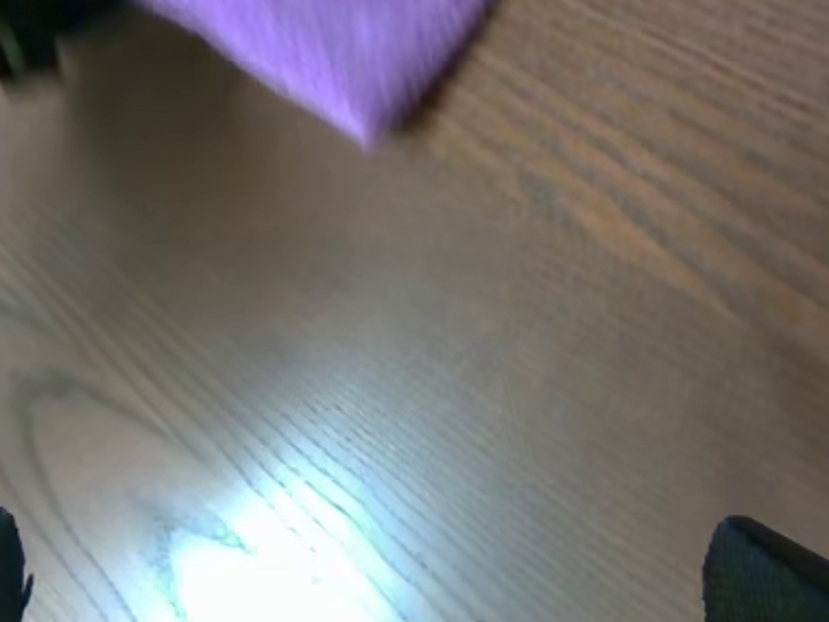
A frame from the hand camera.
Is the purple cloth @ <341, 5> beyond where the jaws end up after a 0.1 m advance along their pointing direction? Yes
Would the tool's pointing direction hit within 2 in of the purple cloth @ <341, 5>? No
